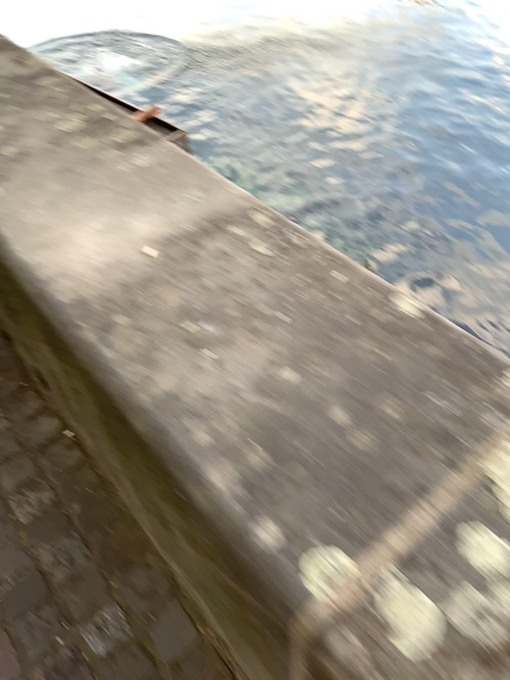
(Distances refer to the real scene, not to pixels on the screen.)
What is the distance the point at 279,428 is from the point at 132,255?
43 cm

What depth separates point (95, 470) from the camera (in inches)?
57.8

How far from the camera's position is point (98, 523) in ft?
4.50

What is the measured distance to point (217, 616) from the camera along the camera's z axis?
104cm

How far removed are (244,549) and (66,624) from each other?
815 millimetres

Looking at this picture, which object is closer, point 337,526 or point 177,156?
point 337,526

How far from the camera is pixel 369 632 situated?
53 cm

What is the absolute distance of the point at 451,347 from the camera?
76 cm

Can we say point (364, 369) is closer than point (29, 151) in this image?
Yes

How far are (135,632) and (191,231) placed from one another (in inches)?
32.9

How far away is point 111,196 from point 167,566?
80 cm

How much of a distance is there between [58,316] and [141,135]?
58 centimetres

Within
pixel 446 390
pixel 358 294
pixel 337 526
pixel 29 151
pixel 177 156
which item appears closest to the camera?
pixel 337 526

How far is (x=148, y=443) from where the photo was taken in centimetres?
73

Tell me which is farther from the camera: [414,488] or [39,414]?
[39,414]

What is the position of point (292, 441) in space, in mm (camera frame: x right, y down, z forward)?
(43, 123, 681)

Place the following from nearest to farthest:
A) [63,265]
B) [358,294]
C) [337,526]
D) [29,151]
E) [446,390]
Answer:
[337,526], [446,390], [358,294], [63,265], [29,151]

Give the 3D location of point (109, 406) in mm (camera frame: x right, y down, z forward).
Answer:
(-229, 106, 885)

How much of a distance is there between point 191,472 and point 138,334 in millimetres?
248

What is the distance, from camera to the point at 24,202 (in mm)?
1106

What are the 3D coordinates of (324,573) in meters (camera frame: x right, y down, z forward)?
(0.07, 0.24, 0.57)

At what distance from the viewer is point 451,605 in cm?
54

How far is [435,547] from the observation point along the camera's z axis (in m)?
0.58
